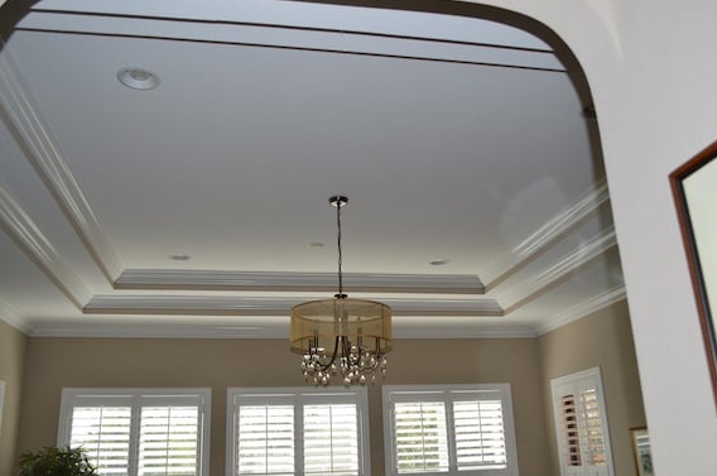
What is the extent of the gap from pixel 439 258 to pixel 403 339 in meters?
1.65

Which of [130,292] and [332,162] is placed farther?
[130,292]

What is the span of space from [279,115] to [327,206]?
119cm

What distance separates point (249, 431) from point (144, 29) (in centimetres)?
468

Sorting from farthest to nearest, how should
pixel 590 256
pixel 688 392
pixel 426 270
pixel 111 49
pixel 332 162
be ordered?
pixel 426 270 → pixel 590 256 → pixel 332 162 → pixel 111 49 → pixel 688 392

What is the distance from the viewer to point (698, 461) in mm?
1148

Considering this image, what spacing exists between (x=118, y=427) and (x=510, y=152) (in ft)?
14.6

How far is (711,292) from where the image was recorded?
112cm

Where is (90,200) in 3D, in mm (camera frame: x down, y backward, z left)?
(-230, -4249, 1629)

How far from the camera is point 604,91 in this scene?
1.49m

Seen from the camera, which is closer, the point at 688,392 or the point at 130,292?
the point at 688,392

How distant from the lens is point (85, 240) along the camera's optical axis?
469cm

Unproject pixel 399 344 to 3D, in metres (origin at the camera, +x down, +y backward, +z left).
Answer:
(1.07, -7.02, -0.42)

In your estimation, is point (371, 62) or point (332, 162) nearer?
point (371, 62)

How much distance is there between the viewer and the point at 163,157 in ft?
12.3

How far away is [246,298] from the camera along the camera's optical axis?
6206 mm

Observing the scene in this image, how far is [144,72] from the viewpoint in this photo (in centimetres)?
294

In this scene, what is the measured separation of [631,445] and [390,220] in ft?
8.96

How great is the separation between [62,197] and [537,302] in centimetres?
407

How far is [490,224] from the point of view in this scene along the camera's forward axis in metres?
4.90

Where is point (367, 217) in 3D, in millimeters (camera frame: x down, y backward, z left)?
(-136, -4690, -64)

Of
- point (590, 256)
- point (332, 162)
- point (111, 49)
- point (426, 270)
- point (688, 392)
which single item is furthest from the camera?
point (426, 270)

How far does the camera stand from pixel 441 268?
5927 mm
